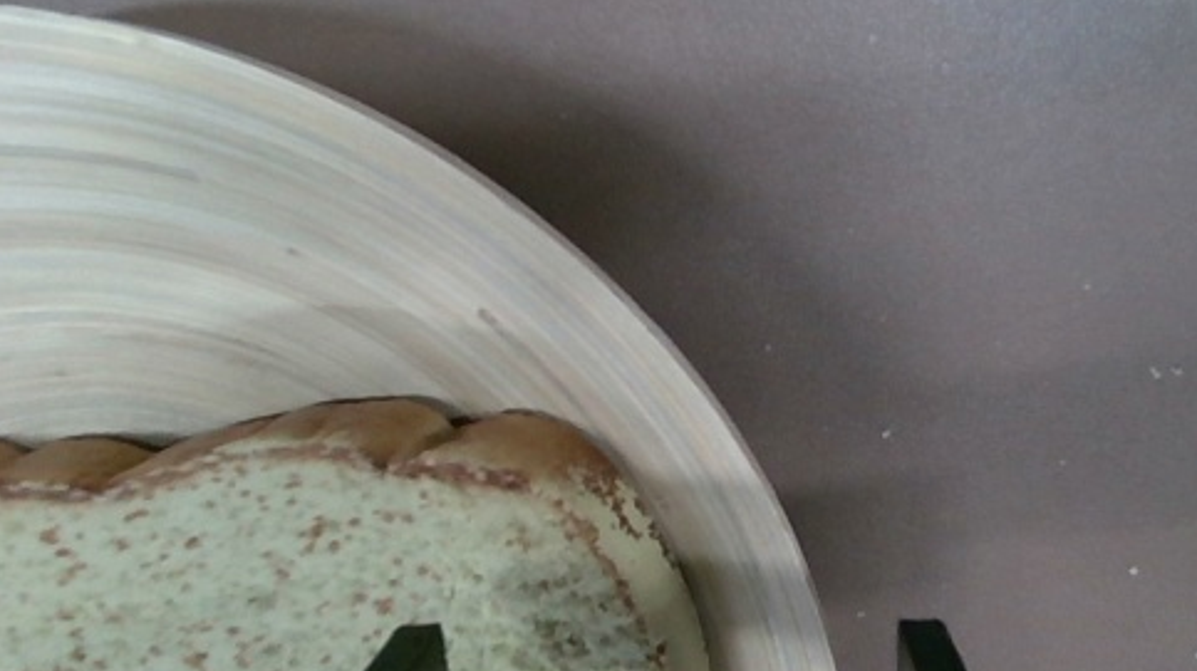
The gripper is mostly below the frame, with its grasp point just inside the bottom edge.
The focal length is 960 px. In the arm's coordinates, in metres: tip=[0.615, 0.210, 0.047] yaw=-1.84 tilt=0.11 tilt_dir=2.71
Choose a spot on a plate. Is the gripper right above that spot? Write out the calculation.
Plate: at (192, 241)
Where the gripper would land: (674, 630)
Gap right in the image ≈ -0.085 m
Gap up in the image ≈ 0.069 m
Image right, in the arm's axes = (cos(yaw), sin(yaw)) = (cos(-1.84), sin(-1.84)) = (-0.266, -0.964)
Image up, in the arm's axes = (-sin(yaw), cos(yaw)) = (0.964, -0.266)
Move = gap right * image right + gap up * image up = -0.085 * (-0.266, -0.964) + 0.069 * (0.964, -0.266) = (0.089, 0.064) m
New position = tip + move = (0.615, 0.210) + (0.089, 0.064) = (0.704, 0.274) m
Distance to move = sqrt(0.089^2 + 0.064^2) = 0.110 m
Lined up (within 0.02 m)? 0.110 >= 0.02, so no
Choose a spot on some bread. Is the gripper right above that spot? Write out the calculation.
Bread: at (164, 610)
Where the gripper would land: (674, 630)
Gap right in the image ≈ -0.096 m
Gap up in the image ≈ 0.001 m
Image right, in the arm's axes = (cos(yaw), sin(yaw)) = (cos(-1.84), sin(-1.84)) = (-0.266, -0.964)
Image up, in the arm's axes = (-sin(yaw), cos(yaw)) = (0.964, -0.266)
Move = gap right * image right + gap up * image up = -0.096 * (-0.266, -0.964) + 0.001 * (0.964, -0.266) = (0.027, 0.092) m
New position = tip + move = (0.615, 0.210) + (0.027, 0.092) = (0.642, 0.302) m
Distance to move = sqrt(0.027^2 + 0.092^2) = 0.096 m
Lined up (within 0.02 m)? 0.096 >= 0.02, so no
